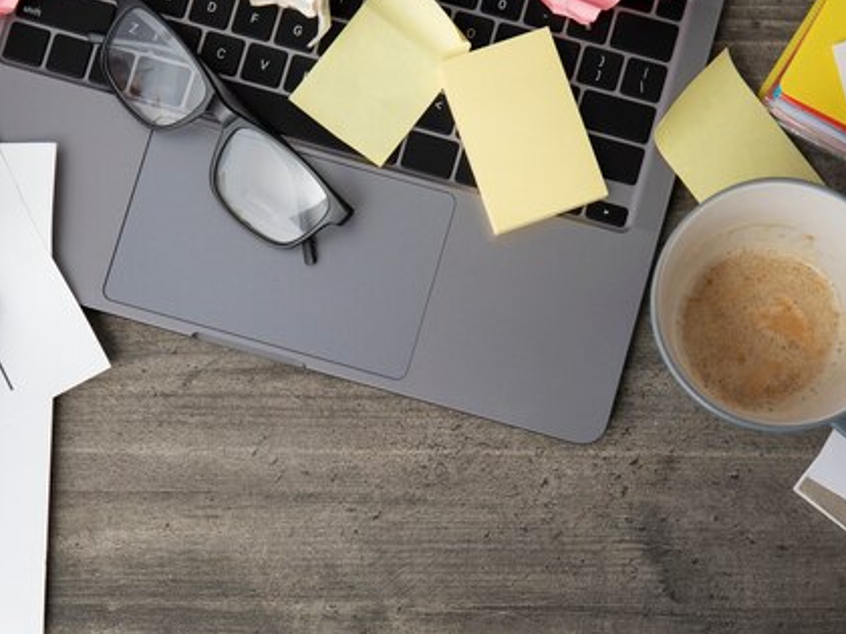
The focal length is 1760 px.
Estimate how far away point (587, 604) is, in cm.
74.3
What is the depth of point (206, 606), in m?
0.750
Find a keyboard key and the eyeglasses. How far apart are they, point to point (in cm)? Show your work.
Keyboard key: at (285, 115), depth ≈ 75.1 cm
Eyeglasses: at (240, 139), depth ≈ 74.6 cm
Difference across the image ≈ 2.1 cm
Depth difference = 75.1 - 74.6 = 0.5 cm
Straight-line distance = √(difference across the image² + depth difference²) = √(2.1² + 0.5²) = 2.2 cm
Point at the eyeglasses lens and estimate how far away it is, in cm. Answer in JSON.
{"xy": [154, 69], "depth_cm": 74.8}
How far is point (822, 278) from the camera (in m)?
0.704
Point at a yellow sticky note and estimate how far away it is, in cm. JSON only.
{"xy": [522, 131], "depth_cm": 74.2}
